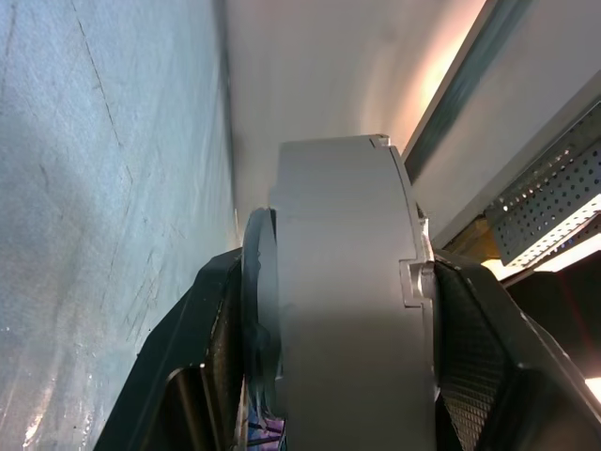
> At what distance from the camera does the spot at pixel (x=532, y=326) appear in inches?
2.5
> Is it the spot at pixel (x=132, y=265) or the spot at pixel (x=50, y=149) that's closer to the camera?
spot at pixel (x=50, y=149)
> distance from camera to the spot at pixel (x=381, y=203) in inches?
3.3
